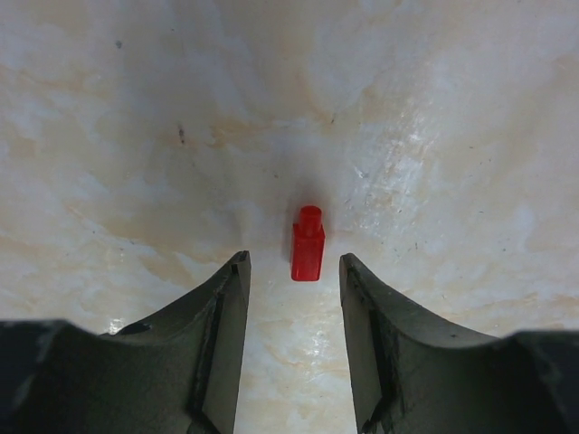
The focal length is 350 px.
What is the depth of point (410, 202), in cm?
15.2
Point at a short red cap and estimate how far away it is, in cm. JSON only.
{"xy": [308, 232], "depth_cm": 14.7}
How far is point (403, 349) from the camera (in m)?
0.062
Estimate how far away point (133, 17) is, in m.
0.109
